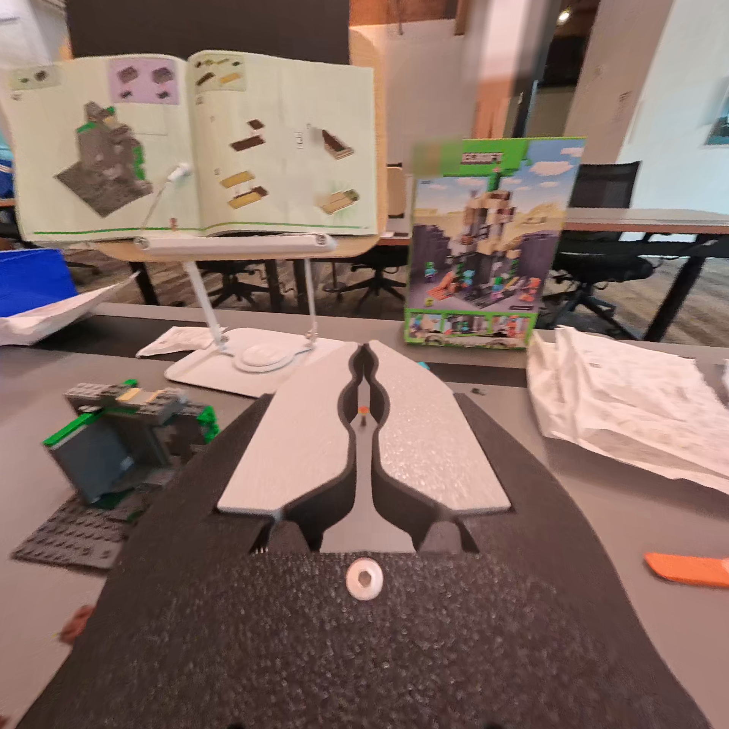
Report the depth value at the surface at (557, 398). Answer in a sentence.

Relative to the camera, the surface at (557, 398) sits at a depth of 0.337 m.

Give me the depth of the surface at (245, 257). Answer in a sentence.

Looking through the camera, the surface at (245, 257) is about 0.356 m away.

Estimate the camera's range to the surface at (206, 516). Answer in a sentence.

The camera sees the surface at (206, 516) at a depth of 0.062 m.

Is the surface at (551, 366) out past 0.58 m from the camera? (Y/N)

N

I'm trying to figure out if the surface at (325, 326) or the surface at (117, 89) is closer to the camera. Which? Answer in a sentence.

The surface at (325, 326) and the surface at (117, 89) differ in depth, and the closer of them is the surface at (117, 89).

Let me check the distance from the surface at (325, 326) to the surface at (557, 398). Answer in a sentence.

Taking depth into account, the surface at (325, 326) and the surface at (557, 398) are 0.373 m apart.

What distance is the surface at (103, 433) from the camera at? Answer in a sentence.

From the lens, the surface at (103, 433) is about 0.248 m away.

